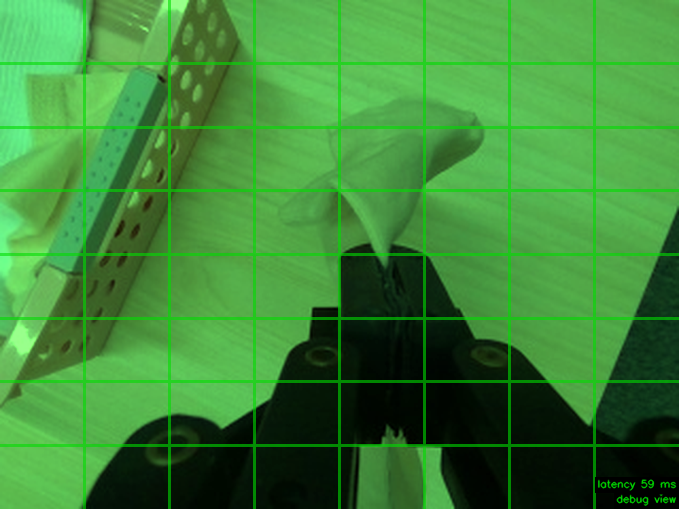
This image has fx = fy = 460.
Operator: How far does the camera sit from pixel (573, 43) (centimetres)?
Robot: 23.9
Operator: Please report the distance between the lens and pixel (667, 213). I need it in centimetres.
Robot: 23.1
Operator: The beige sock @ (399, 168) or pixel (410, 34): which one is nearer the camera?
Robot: beige sock @ (399, 168)
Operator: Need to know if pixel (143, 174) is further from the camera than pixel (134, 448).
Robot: yes
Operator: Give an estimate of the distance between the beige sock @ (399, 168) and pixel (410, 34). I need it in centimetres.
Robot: 16.2
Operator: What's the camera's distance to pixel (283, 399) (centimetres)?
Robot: 6.2
